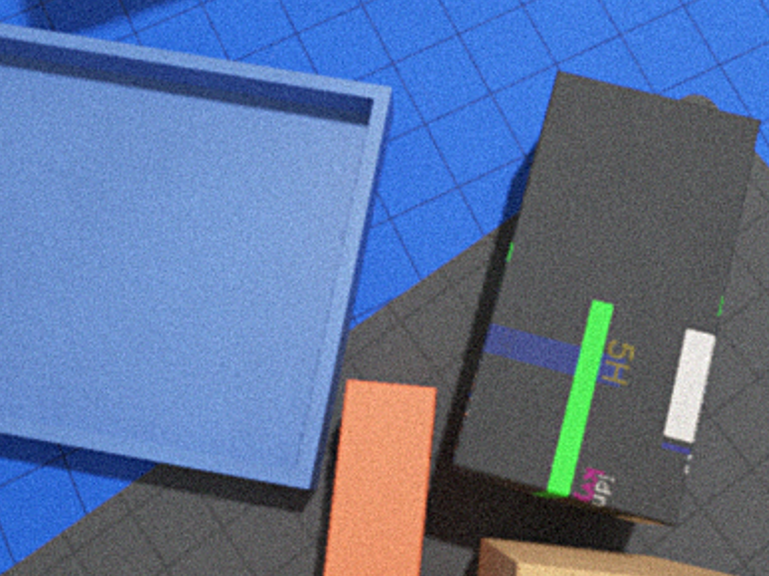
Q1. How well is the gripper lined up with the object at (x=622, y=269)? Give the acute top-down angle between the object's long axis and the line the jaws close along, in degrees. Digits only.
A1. 76

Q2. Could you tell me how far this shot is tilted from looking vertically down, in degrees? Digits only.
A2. 15

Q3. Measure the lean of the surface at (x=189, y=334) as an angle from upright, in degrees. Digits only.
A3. 90

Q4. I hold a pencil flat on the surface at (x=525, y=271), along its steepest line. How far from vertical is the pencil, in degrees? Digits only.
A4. 90

